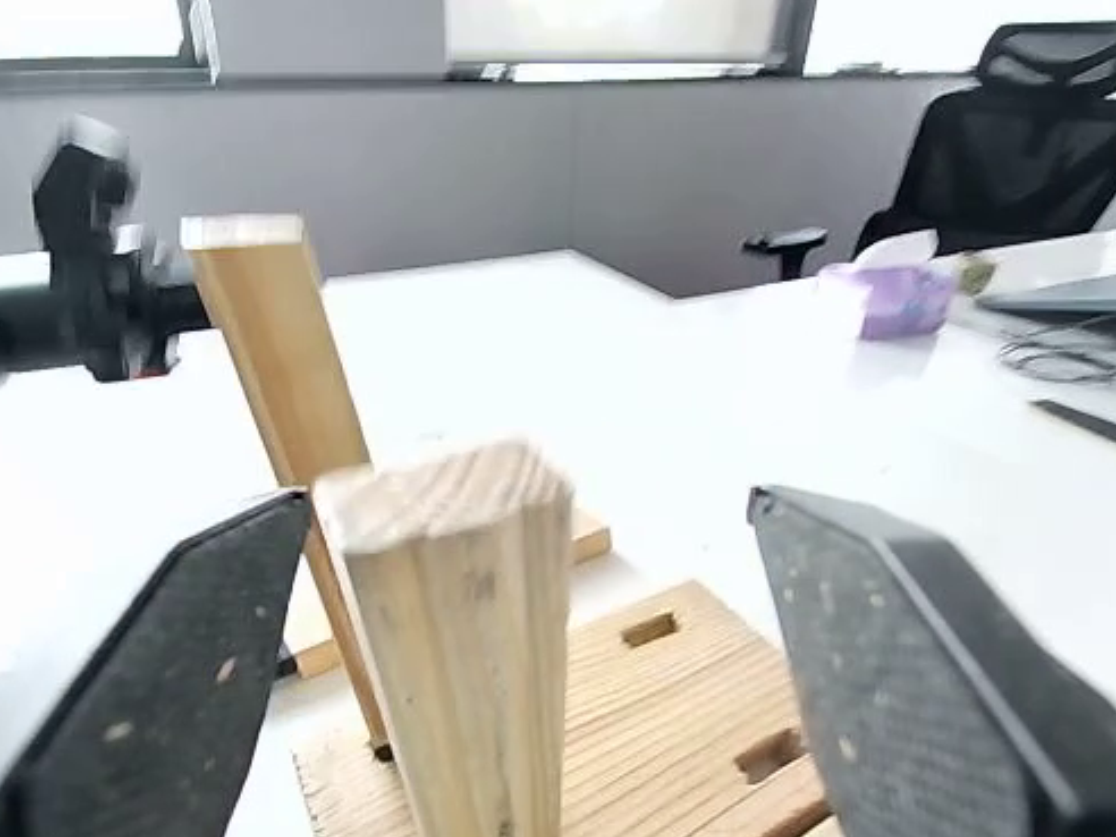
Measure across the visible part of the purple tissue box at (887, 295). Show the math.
Physical span ~ 7.8 cm
Edges: (886, 339), (888, 269)
Span in the image = sqrt((888 - 886)**2 + (339 - 269)**2) = 70 px
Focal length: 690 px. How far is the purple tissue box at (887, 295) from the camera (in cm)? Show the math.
Distance from the camera = focal length * physical span / span in the image = 690 * 7.8 / 70 = 76.9 cm
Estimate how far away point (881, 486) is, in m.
0.524
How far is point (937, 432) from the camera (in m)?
0.595
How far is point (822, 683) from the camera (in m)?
0.082
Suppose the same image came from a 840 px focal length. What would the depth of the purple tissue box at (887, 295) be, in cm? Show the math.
Distance from the camera = focal length * physical span / span in the image = 840 * 7.8 / 70 = 93.6 cm
